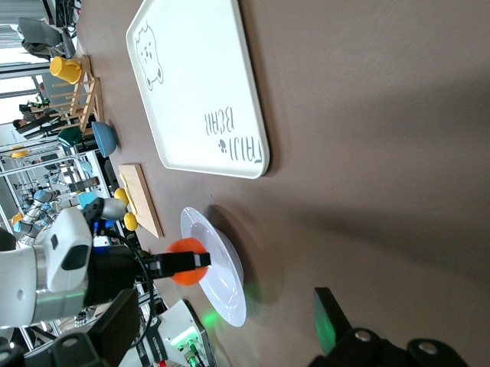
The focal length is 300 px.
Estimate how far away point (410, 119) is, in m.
0.186
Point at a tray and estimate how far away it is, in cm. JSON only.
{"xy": [187, 50], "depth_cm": 39.4}
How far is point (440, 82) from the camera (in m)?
0.165
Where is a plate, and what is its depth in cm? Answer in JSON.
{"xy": [222, 283], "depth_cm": 54.7}
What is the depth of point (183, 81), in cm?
43.7
